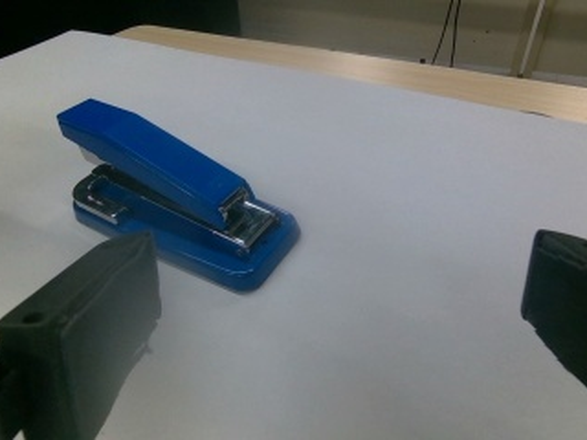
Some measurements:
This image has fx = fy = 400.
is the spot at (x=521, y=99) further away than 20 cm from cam Yes.
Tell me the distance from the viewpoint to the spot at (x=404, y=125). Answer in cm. 27.3 cm from the camera.
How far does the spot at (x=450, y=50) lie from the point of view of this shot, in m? It's roughly 1.256 m from the lens.
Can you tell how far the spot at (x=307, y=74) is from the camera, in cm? The spot at (x=307, y=74) sits about 34.9 cm away.
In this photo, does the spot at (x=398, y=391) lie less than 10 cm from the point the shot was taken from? No.
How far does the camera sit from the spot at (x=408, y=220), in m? I'd estimate 0.206 m.
